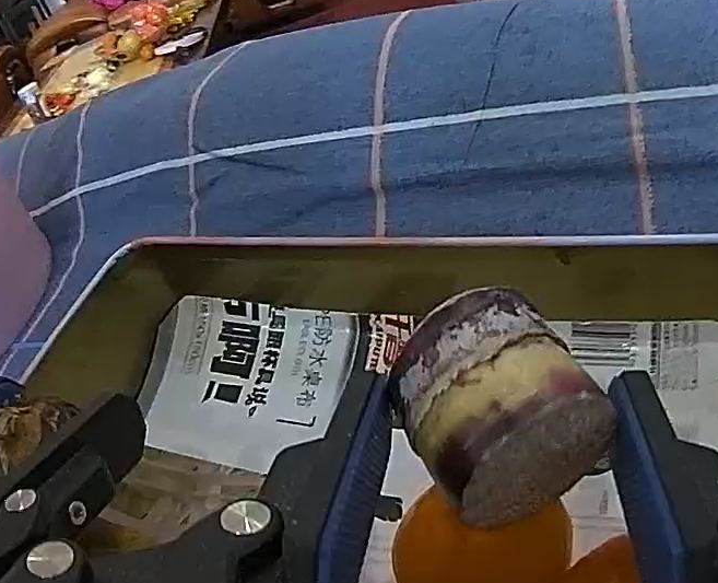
From the viewpoint of this photo, the blue cloth at 486,141 is 8.5 inches away.
Relative to the camera, point 680,427 sits at a depth of 6.1 inches.
Out of point 401,496 and point 509,318, the one further from the camera is point 401,496.
Seen from the camera, point 615,451 lies at a depth of 4.0 inches.
The straight-line distance between point 577,138 and the blue cloth at 486,141 is 1.2 inches.
